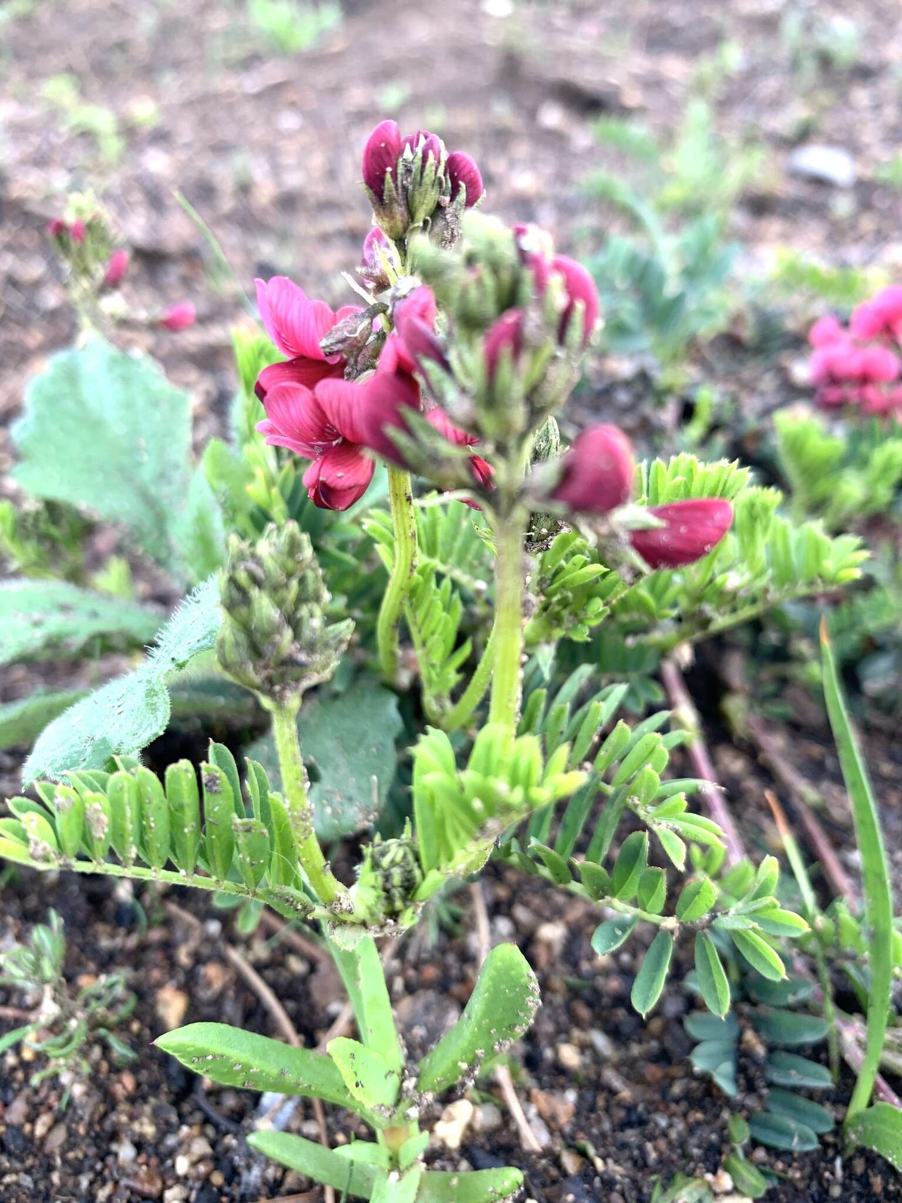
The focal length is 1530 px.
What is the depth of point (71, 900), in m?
0.304
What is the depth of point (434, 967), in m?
0.293
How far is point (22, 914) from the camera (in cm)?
30.0
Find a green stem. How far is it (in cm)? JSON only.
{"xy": [508, 620], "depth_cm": 20.7}
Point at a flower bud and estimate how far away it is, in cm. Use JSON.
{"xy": [277, 616], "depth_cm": 20.6}
